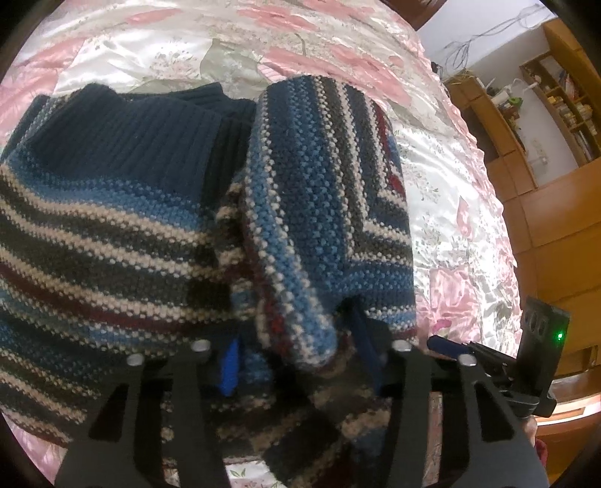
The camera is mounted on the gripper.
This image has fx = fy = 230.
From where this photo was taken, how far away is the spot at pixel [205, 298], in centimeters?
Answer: That's 11 cm.
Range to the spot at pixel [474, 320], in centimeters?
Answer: Roughly 26 cm from the viewpoint.
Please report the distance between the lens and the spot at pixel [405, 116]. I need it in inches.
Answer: It's roughly 13 in from the lens.
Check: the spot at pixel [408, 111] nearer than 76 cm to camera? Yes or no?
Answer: yes
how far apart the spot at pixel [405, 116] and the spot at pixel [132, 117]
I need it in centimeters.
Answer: Approximately 41 cm.
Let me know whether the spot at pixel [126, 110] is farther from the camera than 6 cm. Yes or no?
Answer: yes
